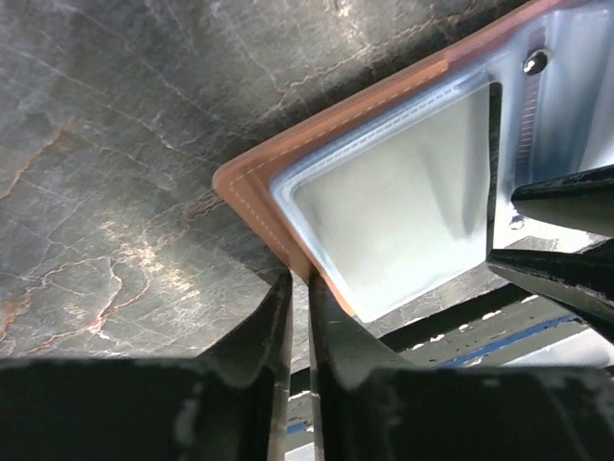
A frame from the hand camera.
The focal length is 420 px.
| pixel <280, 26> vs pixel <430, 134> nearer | pixel <280, 26> |
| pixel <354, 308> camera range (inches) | 6.3 |
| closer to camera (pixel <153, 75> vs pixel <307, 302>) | pixel <153, 75> |
